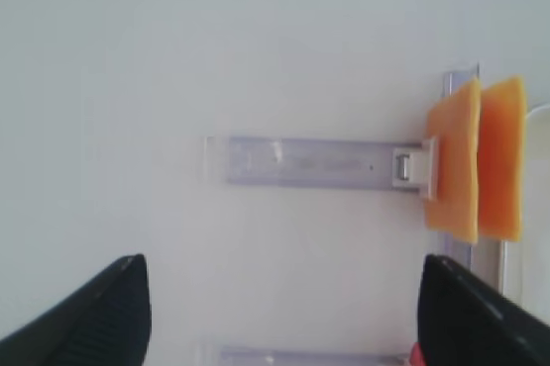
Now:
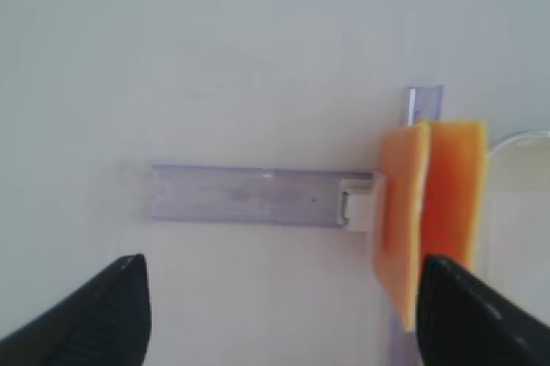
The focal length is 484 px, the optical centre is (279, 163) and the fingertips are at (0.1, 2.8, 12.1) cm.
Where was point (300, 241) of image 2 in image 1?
[360, 203]
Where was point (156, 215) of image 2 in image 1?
[233, 180]
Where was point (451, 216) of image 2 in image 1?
[499, 160]
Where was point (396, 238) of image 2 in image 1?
[453, 187]
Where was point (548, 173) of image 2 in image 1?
out of view
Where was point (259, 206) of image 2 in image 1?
[324, 172]
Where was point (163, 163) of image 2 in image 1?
[237, 136]
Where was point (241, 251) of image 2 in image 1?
[308, 212]
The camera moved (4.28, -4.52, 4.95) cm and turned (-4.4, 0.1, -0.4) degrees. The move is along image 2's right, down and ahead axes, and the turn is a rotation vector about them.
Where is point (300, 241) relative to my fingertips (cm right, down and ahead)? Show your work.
In image 1: (360, 203)
Lens distortion: small
Corrected for the turn = (360, 203) rotated by (4.4, -0.1, 0.4) degrees = (359, 166)
Shift in y = 166 - 241 = -75 px
Pixels from centre = 166 - 163 = 3 px
Depth = (focal length * move down - pixels from centre * move ahead) / shift = (484 * (-4.52) - 3 * 4.95) / (-75) = (-2187.68 - 14.85) / (-75) = -2202.53 / (-75) = 29.4 cm
Right of the camera = (x - centre x) * depth / focal length = (300 - 279) * 29.4 / 484 = 1.3 cm
Down from the camera = (y - centre y) * depth / focal length = (241 - 163) * 29.4 / 484 = 4.7 cm
Offset = (right, down, depth) - fingertips = (1.3, 4.7, 29.4) - (0.1, 2.8, 12.1) = (1.2, 1.9, 17.3) cm
Between the fingers? no
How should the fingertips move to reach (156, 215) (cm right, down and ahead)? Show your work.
In image 1: (233, 180)
Lens distortion: small
Corrected for the turn = (233, 180) rotated by (4.4, -0.1, 0.4) degrees = (232, 142)
Shift in x = 232 - 156 = 76 px
Pixels from centre = 232 - 279 = -47 px
Depth = (focal length * move right - pixels from centre * move ahead) / shift = (484 * 4.28 - (-47) * 4.95) / 76 = (2071.52 - (-232.65)) / 76 = 2304.17 / 76 = 30.3 cm
Right of the camera = (x - centre x) * depth / focal length = (156 - 279) * 30.3 / 484 = -7.7 cm
Down from the camera = (y - centre y) * depth / focal length = (215 - 163) * 30.3 / 484 = 3.3 cm
Offset = (right, down, depth) - fingertips = (-7.7, 3.3, 30.3) - (0.1, 2.8, 12.1) = (-7.8, 0.5, 18.2) cm
Between the fingers? no
